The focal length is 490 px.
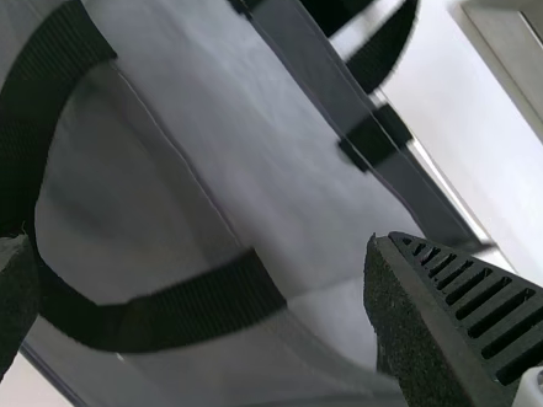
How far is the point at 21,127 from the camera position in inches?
7.67

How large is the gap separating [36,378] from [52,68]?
402 mm

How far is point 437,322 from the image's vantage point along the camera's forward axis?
0.08 meters

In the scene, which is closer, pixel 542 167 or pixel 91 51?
pixel 91 51

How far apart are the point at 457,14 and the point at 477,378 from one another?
1.260 feet

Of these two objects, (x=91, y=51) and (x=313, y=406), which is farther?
(x=313, y=406)

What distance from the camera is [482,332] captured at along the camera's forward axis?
8.4cm

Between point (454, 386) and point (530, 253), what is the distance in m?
0.47

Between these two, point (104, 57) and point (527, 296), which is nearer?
point (527, 296)

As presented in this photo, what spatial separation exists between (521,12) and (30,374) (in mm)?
538

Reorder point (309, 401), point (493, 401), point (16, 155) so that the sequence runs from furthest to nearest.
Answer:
point (309, 401), point (16, 155), point (493, 401)

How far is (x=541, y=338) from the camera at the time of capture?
77 millimetres

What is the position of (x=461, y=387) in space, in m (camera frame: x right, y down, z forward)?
(0.027, 0.026, 0.070)

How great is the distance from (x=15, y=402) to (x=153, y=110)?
41.4 cm

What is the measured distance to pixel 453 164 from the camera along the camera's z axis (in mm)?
465

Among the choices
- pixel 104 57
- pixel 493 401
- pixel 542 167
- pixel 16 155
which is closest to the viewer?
pixel 493 401

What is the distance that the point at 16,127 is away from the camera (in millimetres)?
195

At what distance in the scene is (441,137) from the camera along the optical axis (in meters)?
0.46

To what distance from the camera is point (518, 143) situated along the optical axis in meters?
0.43

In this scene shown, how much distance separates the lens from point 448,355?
76mm

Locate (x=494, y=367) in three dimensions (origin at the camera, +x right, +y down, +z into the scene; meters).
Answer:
(0.033, 0.024, 0.073)

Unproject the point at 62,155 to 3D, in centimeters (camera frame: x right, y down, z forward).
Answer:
(-9.2, -2.1, 20.7)

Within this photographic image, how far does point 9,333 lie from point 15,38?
6.23 inches
